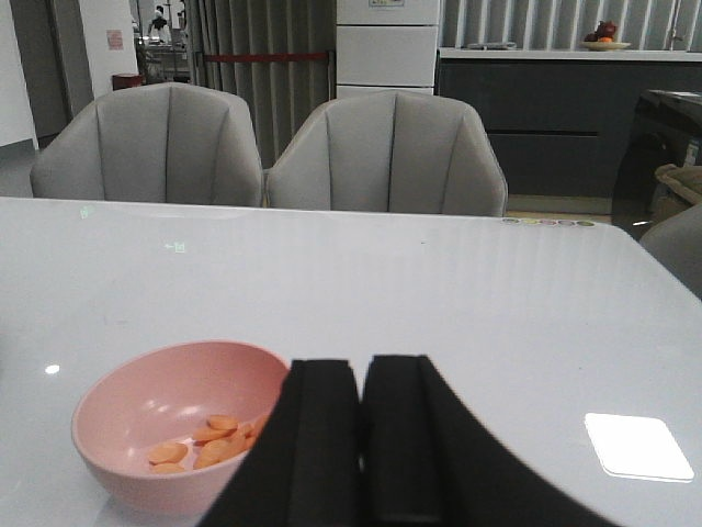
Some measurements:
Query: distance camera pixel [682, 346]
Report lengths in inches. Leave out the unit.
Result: 20.2
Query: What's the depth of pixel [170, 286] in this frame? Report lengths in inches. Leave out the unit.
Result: 24.7
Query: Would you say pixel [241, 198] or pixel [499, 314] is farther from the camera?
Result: pixel [241, 198]
